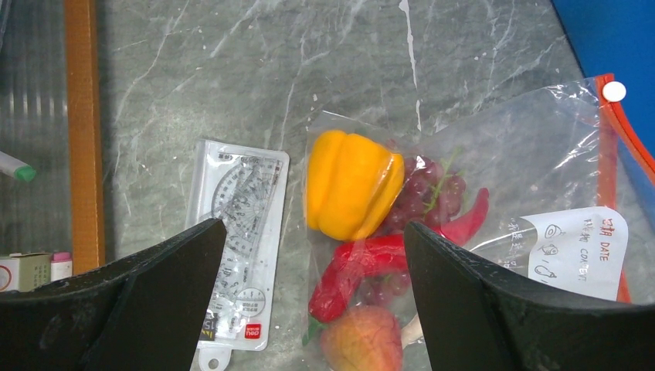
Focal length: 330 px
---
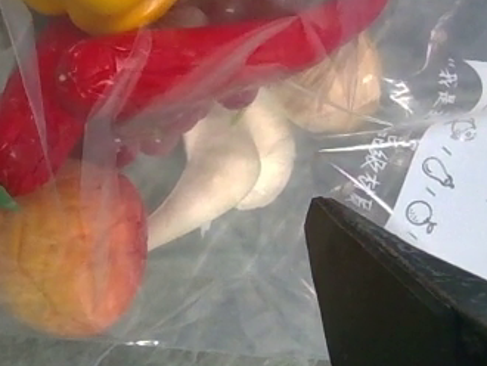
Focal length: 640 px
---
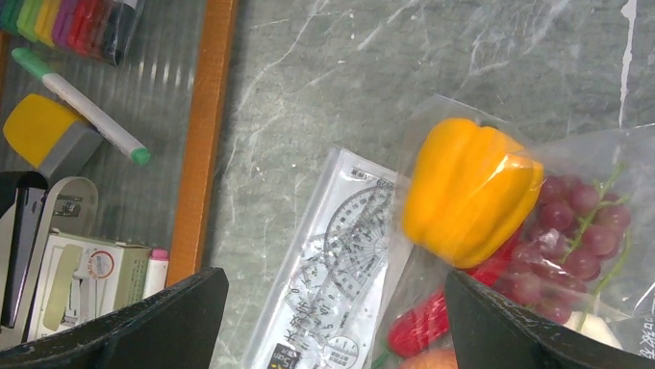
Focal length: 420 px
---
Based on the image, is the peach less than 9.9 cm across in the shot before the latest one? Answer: yep
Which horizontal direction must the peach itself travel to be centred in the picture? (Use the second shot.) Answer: right
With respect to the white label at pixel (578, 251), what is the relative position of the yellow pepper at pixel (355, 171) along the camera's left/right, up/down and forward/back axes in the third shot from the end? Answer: left 14.5 cm, up 5.2 cm, forward 1.8 cm
